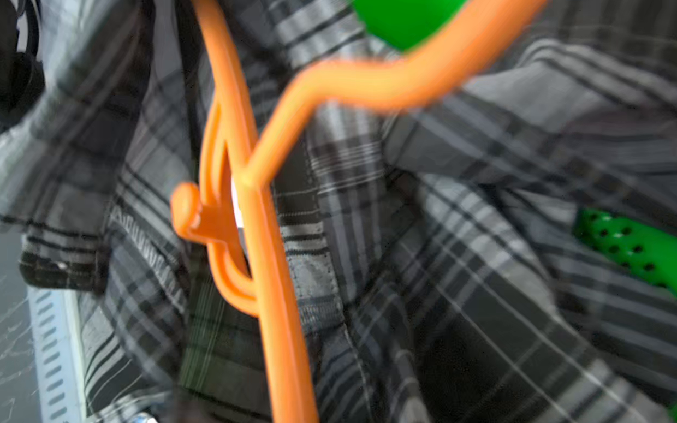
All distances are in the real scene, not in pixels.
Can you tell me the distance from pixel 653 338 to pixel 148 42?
162 mm

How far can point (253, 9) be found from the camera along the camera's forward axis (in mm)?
103

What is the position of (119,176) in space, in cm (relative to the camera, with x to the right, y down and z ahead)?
(-7.4, -1.1, 12.0)

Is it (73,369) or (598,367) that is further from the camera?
(73,369)

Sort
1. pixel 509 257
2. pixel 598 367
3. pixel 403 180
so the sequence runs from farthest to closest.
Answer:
1. pixel 403 180
2. pixel 509 257
3. pixel 598 367

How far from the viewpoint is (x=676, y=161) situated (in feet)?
0.372

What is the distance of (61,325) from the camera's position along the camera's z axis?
30.4 centimetres

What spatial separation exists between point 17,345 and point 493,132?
0.416 meters

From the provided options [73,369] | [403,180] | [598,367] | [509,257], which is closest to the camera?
[598,367]

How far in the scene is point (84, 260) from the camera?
120mm

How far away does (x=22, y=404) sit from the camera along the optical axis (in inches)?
11.42

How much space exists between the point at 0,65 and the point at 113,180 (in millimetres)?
264

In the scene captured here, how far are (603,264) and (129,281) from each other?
149 mm

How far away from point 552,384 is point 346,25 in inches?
3.72

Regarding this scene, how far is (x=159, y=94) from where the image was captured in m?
0.117

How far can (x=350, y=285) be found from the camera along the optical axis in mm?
105

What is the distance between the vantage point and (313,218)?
102 millimetres

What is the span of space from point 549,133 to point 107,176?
0.137 metres

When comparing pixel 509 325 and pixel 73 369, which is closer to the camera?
pixel 509 325

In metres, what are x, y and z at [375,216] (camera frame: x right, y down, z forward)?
(0.010, 0.002, 0.107)

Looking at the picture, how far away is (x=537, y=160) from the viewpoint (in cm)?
10.9

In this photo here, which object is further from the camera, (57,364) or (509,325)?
(57,364)

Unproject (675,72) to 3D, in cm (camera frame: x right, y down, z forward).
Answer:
(10.0, -3.8, 11.9)
